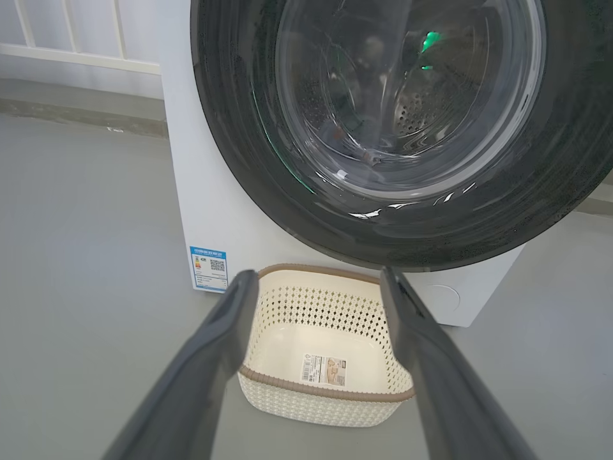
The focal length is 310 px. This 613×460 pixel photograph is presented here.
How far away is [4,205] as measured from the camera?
2.652 ft

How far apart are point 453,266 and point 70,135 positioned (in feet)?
4.187

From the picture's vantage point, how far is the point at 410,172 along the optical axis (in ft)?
1.427

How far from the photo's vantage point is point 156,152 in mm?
1060

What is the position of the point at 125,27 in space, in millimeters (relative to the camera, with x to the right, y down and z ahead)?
(-589, -660, 995)

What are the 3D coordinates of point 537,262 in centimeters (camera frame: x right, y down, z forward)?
(68.0, 9.8, 85.3)

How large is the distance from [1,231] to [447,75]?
98.5cm

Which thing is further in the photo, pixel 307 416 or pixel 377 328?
pixel 377 328

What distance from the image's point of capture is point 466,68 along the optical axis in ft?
1.154

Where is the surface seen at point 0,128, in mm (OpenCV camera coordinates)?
(-1066, -354, 1080)

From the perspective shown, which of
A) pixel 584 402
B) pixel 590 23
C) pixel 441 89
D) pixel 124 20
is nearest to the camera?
pixel 590 23

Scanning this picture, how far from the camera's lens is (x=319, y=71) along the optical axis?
15.22 inches

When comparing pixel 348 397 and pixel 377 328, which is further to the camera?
pixel 377 328

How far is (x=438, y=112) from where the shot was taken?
39.1 cm

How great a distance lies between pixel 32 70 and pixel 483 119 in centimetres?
158.4

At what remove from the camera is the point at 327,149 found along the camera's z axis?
0.437 m

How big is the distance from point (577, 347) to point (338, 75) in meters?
0.749

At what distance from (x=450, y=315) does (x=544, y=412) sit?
8.55 inches

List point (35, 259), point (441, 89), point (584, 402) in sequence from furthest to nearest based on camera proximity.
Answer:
point (35, 259) → point (584, 402) → point (441, 89)

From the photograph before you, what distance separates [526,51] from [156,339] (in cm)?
69.1

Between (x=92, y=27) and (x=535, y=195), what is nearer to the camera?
(x=535, y=195)

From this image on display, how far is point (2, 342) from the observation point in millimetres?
529

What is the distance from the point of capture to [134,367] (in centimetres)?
51.8
